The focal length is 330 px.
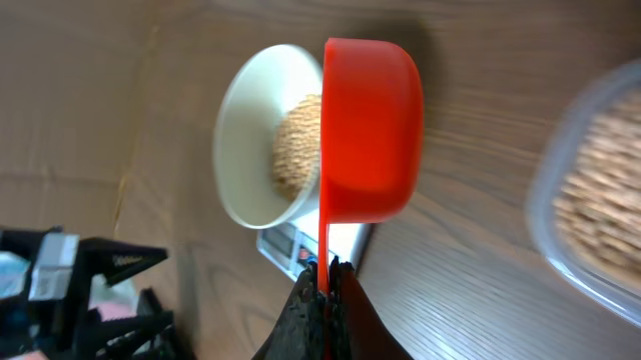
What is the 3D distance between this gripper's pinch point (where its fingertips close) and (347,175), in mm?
37

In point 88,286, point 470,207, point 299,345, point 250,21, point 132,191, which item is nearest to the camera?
point 299,345

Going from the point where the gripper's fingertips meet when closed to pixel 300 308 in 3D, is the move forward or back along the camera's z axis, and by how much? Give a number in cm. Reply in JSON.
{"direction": "back", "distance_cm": 1.9}

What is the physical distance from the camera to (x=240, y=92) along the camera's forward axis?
0.35 m

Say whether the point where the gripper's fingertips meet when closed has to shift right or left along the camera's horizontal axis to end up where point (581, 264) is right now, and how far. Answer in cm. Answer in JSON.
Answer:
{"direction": "right", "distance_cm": 12.9}

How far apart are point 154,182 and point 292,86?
59.6 cm

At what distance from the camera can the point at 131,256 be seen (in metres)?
0.36

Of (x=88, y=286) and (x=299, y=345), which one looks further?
(x=88, y=286)

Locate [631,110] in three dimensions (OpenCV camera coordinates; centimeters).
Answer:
(14.7, -3.2, 15.1)

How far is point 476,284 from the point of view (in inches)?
9.86

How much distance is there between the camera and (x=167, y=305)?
665 millimetres

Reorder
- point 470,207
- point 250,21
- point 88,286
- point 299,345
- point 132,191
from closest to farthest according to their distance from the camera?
point 299,345, point 470,207, point 88,286, point 250,21, point 132,191

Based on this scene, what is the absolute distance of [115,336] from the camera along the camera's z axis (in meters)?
0.29

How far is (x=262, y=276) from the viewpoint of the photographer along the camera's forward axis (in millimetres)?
444

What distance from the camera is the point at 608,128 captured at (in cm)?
15.6

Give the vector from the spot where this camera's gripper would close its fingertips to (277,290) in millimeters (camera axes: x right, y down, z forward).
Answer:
(-51, 110, 324)

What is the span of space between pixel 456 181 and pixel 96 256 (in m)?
0.37

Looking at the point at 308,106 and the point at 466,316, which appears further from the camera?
the point at 308,106

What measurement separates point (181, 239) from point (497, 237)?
1.890 ft

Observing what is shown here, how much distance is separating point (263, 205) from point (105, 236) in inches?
35.36

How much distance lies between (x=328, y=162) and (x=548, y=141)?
0.691 ft

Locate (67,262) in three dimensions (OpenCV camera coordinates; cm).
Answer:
(-21.6, 7.3, 27.8)

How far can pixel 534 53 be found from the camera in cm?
23.8

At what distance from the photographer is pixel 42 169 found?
84.2 cm

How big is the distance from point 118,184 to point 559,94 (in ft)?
3.51

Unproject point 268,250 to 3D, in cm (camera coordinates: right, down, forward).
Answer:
(-6.2, 9.3, 41.7)

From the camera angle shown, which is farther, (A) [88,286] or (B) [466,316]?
(A) [88,286]
